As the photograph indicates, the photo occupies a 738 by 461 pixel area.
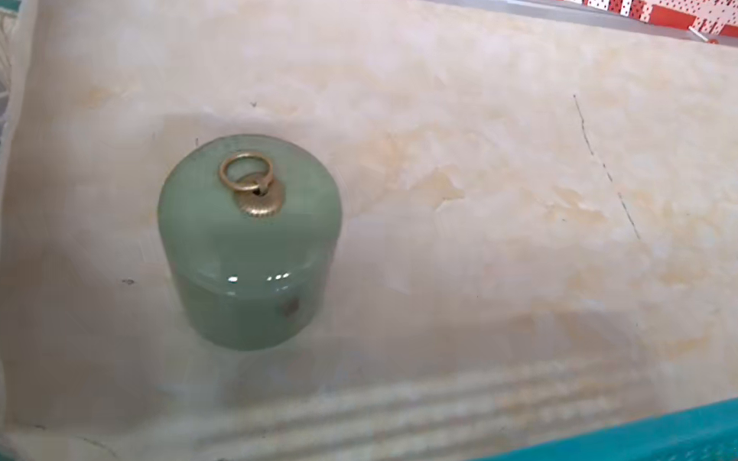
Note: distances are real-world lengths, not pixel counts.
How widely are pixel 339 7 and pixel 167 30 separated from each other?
0.137 meters

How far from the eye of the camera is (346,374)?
12.34 inches

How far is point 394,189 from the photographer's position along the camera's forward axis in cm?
37.9

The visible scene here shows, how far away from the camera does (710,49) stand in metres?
0.552

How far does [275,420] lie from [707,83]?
1.798 feet

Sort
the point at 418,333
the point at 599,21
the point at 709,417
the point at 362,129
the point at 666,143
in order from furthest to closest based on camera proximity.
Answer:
1. the point at 599,21
2. the point at 666,143
3. the point at 362,129
4. the point at 418,333
5. the point at 709,417

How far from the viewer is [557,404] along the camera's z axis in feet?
1.064

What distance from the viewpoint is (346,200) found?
368 millimetres

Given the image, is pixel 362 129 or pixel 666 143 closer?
pixel 362 129

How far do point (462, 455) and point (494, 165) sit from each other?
0.679 ft

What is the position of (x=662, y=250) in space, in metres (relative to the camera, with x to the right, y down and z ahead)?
(0.248, 0.016, 0.398)

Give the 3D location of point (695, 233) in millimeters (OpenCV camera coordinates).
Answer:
(289, 3, 413)

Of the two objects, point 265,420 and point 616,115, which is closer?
point 265,420

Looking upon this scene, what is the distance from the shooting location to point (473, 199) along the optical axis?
38.7 centimetres

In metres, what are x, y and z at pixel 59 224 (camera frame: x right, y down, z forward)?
(-0.169, -0.005, 0.327)

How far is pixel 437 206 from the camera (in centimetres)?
37.9

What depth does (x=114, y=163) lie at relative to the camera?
1.150ft

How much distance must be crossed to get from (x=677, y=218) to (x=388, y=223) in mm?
263

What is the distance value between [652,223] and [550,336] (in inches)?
6.03

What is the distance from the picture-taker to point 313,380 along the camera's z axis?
30.9cm

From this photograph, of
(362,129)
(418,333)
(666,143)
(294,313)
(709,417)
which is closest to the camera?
(709,417)

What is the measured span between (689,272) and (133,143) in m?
0.423

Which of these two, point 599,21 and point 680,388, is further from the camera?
point 599,21
